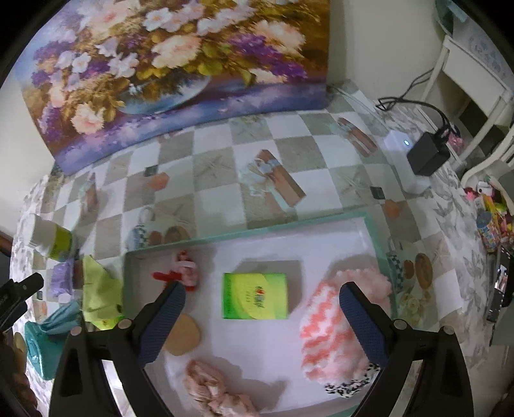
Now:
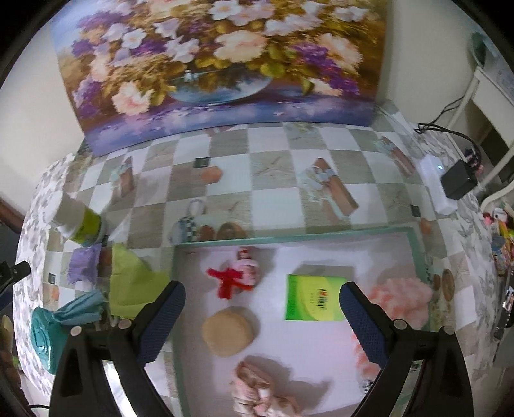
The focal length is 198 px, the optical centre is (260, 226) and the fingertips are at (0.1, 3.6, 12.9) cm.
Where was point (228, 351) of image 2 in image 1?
[179, 349]
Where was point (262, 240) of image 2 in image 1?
[202, 240]
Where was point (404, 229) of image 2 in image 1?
[361, 214]
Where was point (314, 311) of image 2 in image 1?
[250, 309]
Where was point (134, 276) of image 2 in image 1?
[100, 284]
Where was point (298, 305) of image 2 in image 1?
[234, 304]
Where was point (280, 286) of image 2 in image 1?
[219, 285]
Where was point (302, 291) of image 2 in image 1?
[237, 289]
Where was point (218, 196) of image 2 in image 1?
[164, 202]
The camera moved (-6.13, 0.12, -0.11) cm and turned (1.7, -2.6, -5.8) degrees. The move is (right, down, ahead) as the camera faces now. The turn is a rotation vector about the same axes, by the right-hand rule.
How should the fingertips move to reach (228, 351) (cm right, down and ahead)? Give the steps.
In image 1: (179, 349)
Lens distortion: too large to triangulate
Depth ≈ 17.4 cm
Right of the camera ≈ -3.3 cm
Down from the camera ≈ 13.0 cm
From the fingertips = (right, down, depth) - fingertips = (-3.3, 13.0, 17.4) - (0.1, 3.6, 12.9) = (-3.4, 9.4, 4.5) cm
Between the fingers? no
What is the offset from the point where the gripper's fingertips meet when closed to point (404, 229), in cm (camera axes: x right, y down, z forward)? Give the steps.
In image 1: (361, 214)
Lens distortion: too large to triangulate
Depth ≈ 20.7 cm
Right of the camera ≈ 18.8 cm
Down from the camera ≈ 0.4 cm
From the fingertips = (right, down, depth) - fingertips = (18.8, 0.4, 20.7) - (0.1, 3.6, 12.9) = (18.7, -3.2, 7.8) cm
Between the fingers? no
